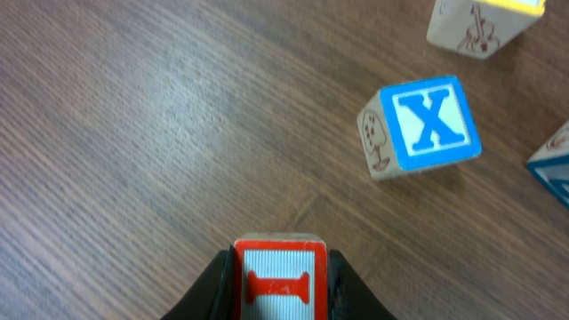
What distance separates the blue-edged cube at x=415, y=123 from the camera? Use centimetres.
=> 9.8 centimetres
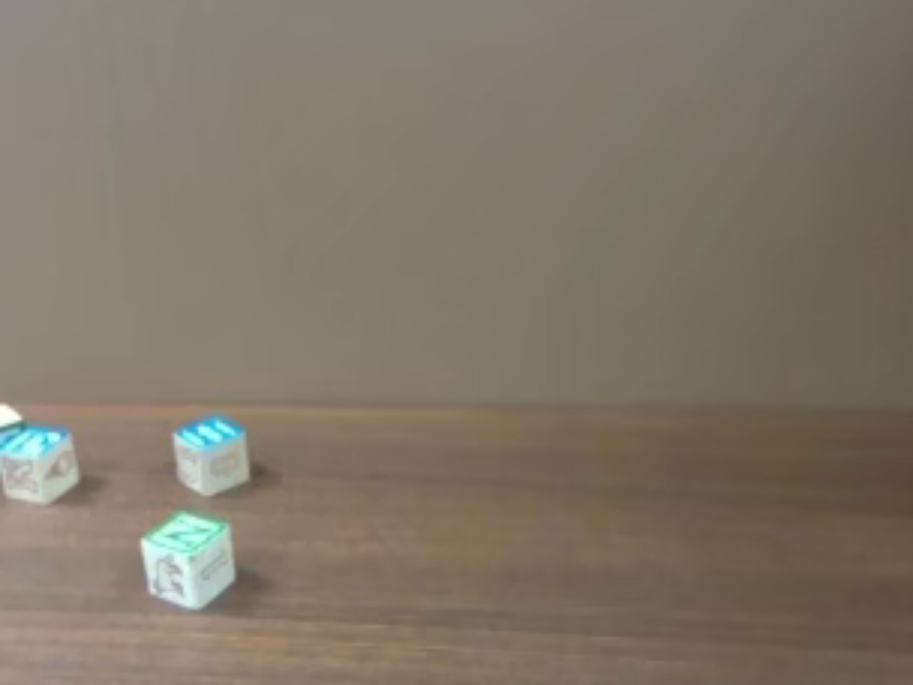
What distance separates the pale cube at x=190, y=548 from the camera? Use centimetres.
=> 42.4 centimetres
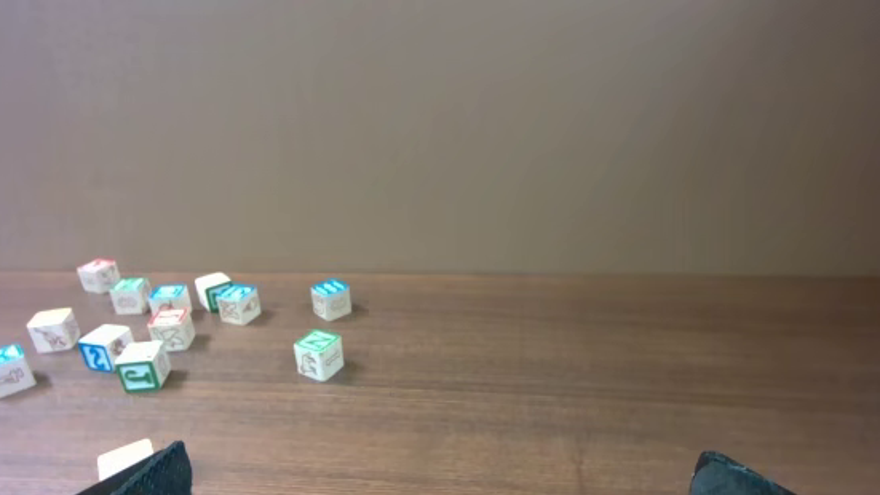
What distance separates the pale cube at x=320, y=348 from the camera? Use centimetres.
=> 42.6 centimetres
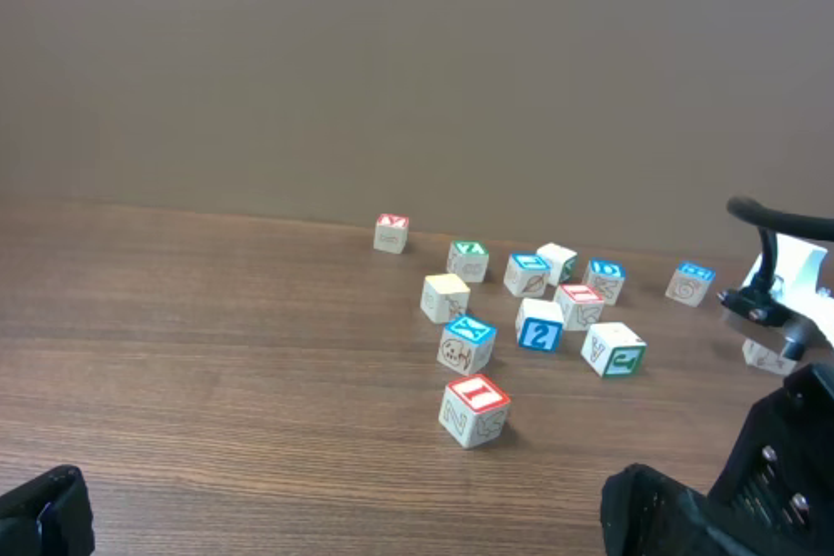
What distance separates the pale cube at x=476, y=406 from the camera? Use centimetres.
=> 32.7 centimetres
